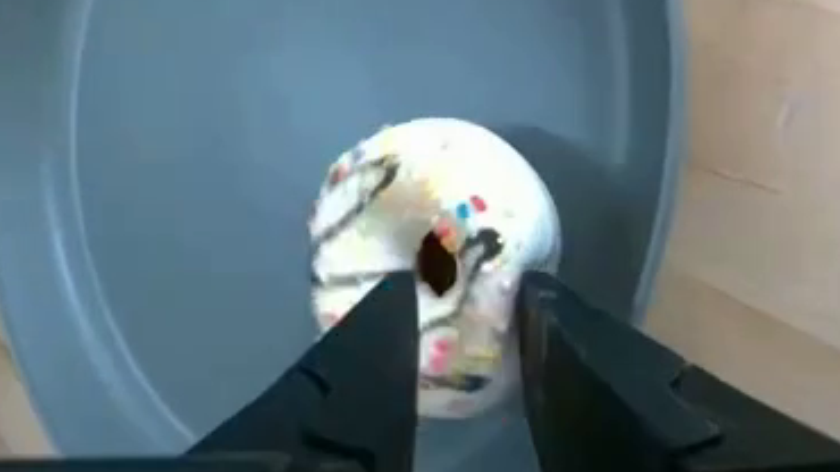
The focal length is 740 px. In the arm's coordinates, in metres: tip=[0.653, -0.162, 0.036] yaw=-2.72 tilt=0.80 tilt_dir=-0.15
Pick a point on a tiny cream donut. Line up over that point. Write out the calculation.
Tiny cream donut: pixel (430, 255)
Where the gripper would land: (481, 303)
Offset right in the picture: about -0.007 m
Offset up in the picture: about 0.007 m
Picture right, in the arm's axes = (cos(yaw), sin(yaw)) = (cos(-2.72), sin(-2.72)) = (-0.912, -0.409)
Picture up, in the arm's axes = (-sin(yaw), cos(yaw)) = (0.409, -0.912)
Move = offset right * picture right + offset up * picture up = -0.007 * (-0.912, -0.409) + 0.007 * (0.409, -0.912) = (0.009, -0.004) m
Goal = tip + move = (0.653, -0.162) + (0.009, -0.004) = (0.662, -0.166) m
Length of the move = sqrt(0.009^2 + (-0.004)^2) = 0.010 m
Lined up already (within 0.02 m)? 0.010 < 0.02, so yes
